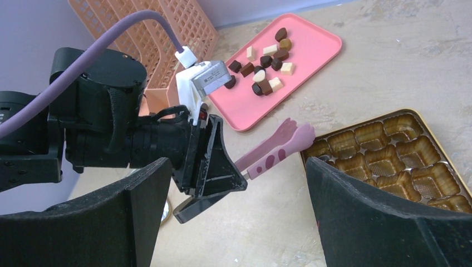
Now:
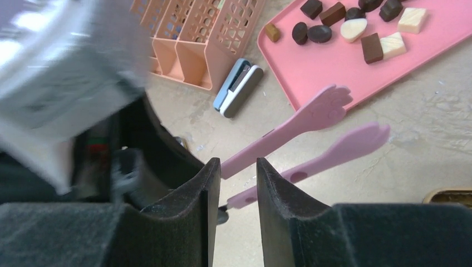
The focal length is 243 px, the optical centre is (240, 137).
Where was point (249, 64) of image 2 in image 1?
hidden
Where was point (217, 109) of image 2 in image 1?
hidden
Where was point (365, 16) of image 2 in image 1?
[264, 69]
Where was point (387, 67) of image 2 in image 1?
[276, 95]
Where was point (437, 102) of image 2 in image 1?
[305, 107]
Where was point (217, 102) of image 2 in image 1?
hidden
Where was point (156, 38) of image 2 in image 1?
hidden
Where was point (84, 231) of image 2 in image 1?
on the gripper
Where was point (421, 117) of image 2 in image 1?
[298, 116]
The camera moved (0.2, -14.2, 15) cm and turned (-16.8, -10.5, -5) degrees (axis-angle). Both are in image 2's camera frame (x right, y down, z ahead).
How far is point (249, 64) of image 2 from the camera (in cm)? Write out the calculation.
Match in image 1: hidden, so can't triangulate
Depth by eye ≈ 43.1 cm
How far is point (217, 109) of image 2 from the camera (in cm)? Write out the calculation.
Match in image 1: hidden, so can't triangulate
Depth by eye ≈ 43.5 cm
